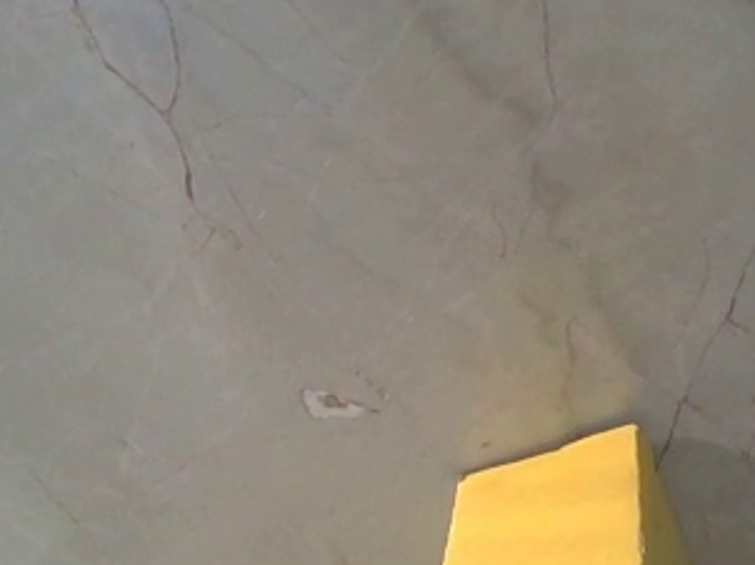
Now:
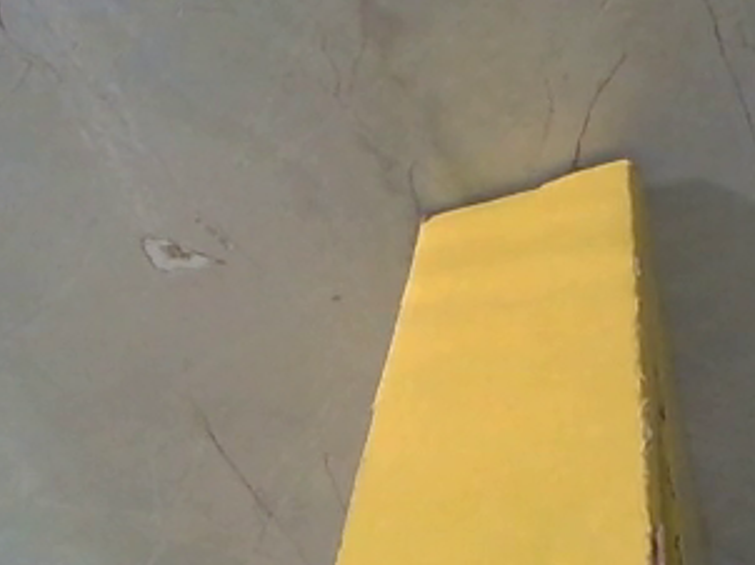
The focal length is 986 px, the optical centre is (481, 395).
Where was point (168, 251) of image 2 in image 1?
[325, 401]
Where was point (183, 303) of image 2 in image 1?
[335, 450]
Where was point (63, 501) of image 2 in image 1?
out of view
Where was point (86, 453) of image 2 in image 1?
out of view
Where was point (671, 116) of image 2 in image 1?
out of view
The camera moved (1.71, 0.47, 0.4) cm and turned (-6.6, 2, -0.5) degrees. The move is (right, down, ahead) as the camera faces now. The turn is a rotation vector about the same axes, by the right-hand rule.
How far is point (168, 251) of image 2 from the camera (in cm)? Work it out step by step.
Match in image 1: (325, 401)
Lens distortion: small
Corrected for the turn = (325, 401) rotated by (6.6, -2, 0.5) degrees = (289, 285)
Disparity in x = 289 - 168 = 121 px
Pixels from centre = 289 - 481 = -192 px
Depth = (focal length × move right - pixels from centre × move ahead) / disparity = (986 × 1.71 - (-192) × 0.4) / 121 = (1686.06 - (-76.8)) / 121 = 1762.86 / 121 = 14.6 cm
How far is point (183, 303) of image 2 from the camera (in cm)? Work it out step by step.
Match in image 1: (335, 450)
Lens distortion: small
Corrected for the turn = (335, 450) rotated by (6.6, -2, 0.5) degrees = (300, 335)
Disparity in x = 300 - 183 = 117 px
Pixels from centre = 300 - 481 = -181 px
Depth = (focal length × move right - pixels from centre × move ahead) / disparity = (986 × 1.71 - (-181) × 0.4) / 117 = (1686.06 - (-72.4)) / 117 = 1758.46 / 117 = 15.0 cm
